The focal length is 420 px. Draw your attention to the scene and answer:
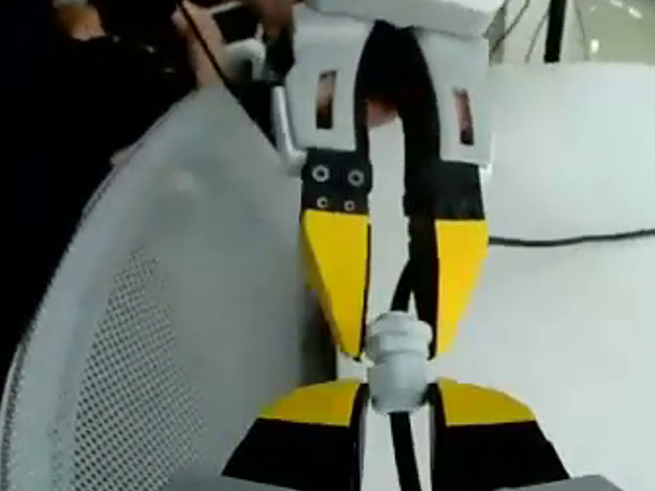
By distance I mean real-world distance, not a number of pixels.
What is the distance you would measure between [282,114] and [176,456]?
189 mm

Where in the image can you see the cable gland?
[395, 349]

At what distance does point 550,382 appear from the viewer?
9.93 inches

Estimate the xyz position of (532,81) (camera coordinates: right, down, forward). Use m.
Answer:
(0.283, -0.223, 0.490)

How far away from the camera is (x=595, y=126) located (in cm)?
41.3

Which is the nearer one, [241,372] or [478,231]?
[478,231]

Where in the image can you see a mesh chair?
(131, 341)

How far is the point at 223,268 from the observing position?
0.903ft

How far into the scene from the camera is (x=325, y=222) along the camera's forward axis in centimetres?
13.1

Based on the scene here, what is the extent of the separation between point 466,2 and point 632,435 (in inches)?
11.46

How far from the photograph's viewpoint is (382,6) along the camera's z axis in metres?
0.136

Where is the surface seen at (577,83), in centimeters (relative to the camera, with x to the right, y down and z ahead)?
(35.3, -22.3, 47.6)

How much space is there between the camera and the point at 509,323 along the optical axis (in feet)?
0.942

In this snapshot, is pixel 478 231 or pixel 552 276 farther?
pixel 552 276

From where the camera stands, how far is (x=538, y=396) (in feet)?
0.814

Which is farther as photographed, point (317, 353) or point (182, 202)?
point (317, 353)

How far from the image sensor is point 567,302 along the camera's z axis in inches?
11.30

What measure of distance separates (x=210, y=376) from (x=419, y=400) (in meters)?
0.164

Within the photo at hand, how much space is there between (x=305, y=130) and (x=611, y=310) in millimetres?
285
